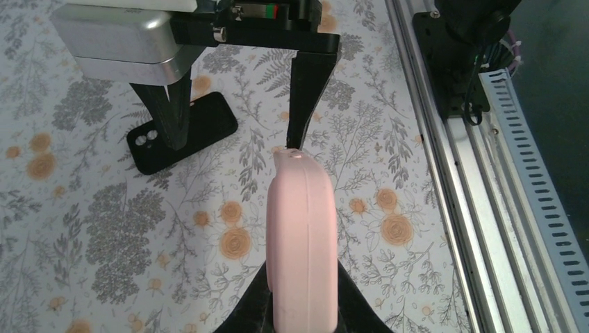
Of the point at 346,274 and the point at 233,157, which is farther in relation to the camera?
the point at 233,157

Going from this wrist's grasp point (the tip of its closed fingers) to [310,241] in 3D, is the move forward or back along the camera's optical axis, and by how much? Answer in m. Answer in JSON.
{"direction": "back", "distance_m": 0.030}

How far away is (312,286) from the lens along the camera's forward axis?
63 mm

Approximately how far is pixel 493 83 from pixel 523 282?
0.284 metres

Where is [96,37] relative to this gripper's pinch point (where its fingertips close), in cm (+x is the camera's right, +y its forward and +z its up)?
(-7.0, 0.7, 7.9)

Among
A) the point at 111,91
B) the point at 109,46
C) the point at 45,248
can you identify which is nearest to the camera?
the point at 109,46

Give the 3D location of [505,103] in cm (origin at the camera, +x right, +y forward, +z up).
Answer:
(31.0, 43.9, 9.1)

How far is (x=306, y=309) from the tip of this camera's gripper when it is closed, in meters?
0.033

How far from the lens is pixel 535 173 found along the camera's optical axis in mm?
397

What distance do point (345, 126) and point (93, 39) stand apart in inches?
14.25

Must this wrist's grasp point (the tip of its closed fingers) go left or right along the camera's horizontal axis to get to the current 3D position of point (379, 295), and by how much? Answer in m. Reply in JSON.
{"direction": "right", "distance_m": 0.096}

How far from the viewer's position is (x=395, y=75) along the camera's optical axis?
1.533 feet

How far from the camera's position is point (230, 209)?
15.50 inches

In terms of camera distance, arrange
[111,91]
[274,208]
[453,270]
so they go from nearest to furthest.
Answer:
[274,208] → [453,270] → [111,91]

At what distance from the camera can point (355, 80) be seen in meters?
0.466

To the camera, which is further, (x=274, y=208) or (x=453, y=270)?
(x=453, y=270)

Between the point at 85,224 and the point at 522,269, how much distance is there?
550 mm

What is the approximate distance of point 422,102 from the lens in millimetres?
447

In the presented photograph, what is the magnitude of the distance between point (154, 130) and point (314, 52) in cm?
36.3

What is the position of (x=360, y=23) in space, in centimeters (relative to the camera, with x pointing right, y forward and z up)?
(11.0, 51.0, 24.2)

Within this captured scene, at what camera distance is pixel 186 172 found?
415mm

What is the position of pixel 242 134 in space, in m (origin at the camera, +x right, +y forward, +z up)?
(-0.076, 0.435, 0.044)

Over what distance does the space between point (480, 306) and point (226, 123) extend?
396 millimetres

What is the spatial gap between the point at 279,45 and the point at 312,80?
2.4cm

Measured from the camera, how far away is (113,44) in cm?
10.3

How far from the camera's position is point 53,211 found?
1.310 feet

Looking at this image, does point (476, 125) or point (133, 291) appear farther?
point (476, 125)
